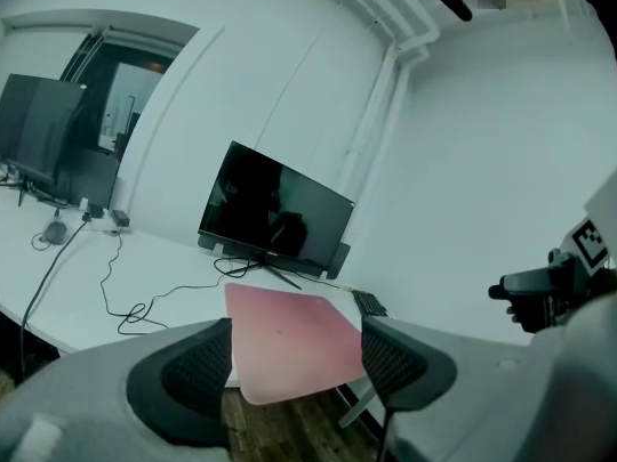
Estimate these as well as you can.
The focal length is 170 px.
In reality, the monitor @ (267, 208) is 15 inches wide.
